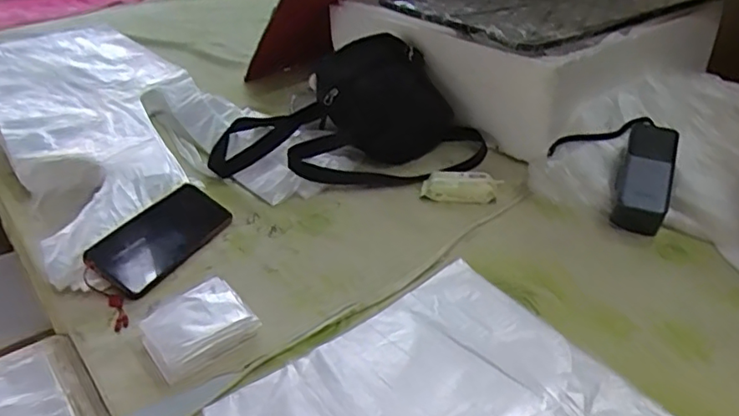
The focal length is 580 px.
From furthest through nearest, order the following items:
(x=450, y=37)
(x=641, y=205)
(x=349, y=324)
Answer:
(x=450, y=37) > (x=641, y=205) > (x=349, y=324)

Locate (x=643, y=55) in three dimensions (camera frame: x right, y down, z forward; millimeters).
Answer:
(385, -214, 817)

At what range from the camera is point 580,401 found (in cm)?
48.1

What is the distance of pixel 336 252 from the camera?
0.666 m

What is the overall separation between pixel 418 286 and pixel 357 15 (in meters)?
0.537

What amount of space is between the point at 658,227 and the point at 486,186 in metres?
0.202

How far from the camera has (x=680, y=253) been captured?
2.076ft

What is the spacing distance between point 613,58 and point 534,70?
115 mm

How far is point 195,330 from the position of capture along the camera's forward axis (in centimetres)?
53.0

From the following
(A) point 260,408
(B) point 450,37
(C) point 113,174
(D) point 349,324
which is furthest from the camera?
(B) point 450,37

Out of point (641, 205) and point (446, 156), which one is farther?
point (446, 156)

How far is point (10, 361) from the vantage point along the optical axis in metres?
0.598

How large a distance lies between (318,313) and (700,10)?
0.742 meters

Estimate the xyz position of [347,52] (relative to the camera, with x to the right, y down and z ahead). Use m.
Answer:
(-0.032, -0.223, 0.833)

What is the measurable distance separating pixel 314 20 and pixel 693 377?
797 millimetres

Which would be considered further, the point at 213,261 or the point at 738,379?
the point at 213,261

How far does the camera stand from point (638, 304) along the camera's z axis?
0.578 metres

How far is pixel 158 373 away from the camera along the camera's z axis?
1.733 feet

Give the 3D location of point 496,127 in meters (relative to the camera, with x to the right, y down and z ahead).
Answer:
(0.179, -0.114, 0.820)

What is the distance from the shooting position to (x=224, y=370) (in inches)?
21.08

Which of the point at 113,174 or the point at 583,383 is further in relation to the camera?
the point at 113,174

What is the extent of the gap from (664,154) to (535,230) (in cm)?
17.0

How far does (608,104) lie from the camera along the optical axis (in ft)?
2.542
